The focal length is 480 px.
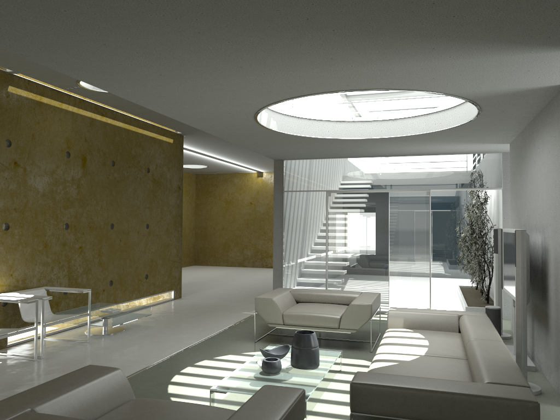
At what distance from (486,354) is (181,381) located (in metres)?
2.73

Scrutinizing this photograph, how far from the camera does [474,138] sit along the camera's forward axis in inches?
261

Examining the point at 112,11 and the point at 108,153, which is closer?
the point at 112,11

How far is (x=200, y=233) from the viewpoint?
1735 centimetres

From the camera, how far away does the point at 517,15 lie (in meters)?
2.75

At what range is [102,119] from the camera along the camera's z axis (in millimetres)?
7480

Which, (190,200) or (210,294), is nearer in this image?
(210,294)

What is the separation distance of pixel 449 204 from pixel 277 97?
414 inches

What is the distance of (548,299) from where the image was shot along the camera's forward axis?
15.5 feet

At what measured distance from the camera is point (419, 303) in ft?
26.7

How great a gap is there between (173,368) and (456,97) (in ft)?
12.7

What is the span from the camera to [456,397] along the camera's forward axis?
106 inches

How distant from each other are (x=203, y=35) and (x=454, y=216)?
1212cm

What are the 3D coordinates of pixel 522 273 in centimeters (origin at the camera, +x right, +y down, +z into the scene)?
(222, 58, 443)

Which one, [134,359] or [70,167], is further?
[70,167]

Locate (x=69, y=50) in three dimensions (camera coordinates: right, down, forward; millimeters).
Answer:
(-1458, -1109, 3363)

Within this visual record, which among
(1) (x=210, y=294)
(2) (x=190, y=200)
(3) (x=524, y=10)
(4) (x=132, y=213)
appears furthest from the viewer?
(2) (x=190, y=200)

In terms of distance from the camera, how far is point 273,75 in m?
3.90

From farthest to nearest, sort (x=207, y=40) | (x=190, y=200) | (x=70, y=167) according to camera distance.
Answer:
(x=190, y=200) → (x=70, y=167) → (x=207, y=40)

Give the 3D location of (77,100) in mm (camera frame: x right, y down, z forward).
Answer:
(-2904, -1571, 6951)

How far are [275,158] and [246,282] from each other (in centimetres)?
468

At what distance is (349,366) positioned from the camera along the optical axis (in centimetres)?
514

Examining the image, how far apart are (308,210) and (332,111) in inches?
111
